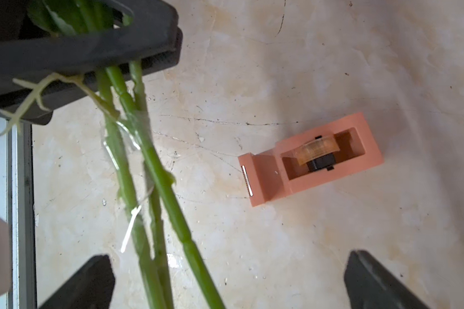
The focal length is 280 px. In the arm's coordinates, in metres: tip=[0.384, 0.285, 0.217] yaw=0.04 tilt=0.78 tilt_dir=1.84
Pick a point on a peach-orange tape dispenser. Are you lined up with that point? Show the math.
Peach-orange tape dispenser: at (335, 150)
Where the gripper would land if it went straight down: (271, 232)
Offset right in the image ~ 0.062 m
Offset up in the image ~ 0.067 m
Image right, in the arm's axes = (cos(yaw), sin(yaw)) = (cos(0.04), sin(0.04)) = (0.999, 0.040)
Image up, in the arm's axes = (-sin(yaw), cos(yaw)) = (-0.040, 0.999)
Move = offset right * image right + offset up * image up = 0.062 * (0.999, 0.040) + 0.067 * (-0.040, 0.999) = (0.059, 0.069) m
Target = tip + move = (0.384, 0.285) + (0.059, 0.069) = (0.443, 0.354) m
Distance to move = sqrt(0.059**2 + 0.069**2) = 0.091 m
Lined up (within 0.02 m)? 0.091 >= 0.02, so no
